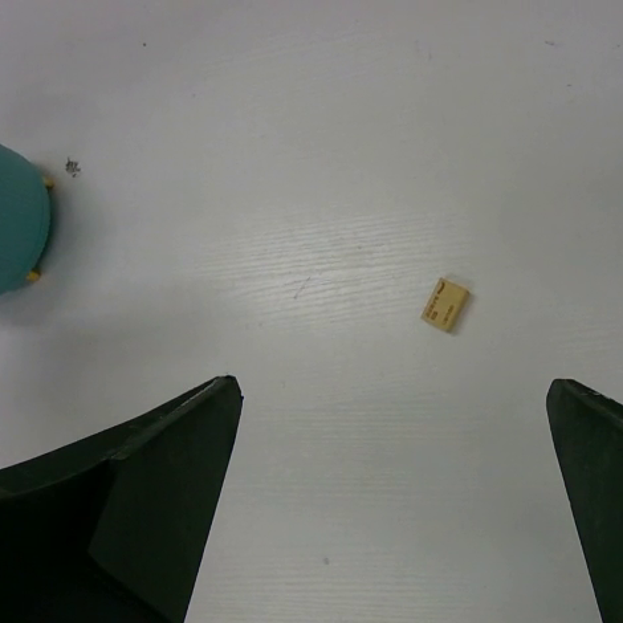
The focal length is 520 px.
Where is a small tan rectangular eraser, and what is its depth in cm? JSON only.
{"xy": [450, 297], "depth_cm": 36.3}
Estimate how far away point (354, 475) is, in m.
0.375
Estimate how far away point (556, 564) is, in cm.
33.1
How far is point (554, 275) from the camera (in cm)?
35.4
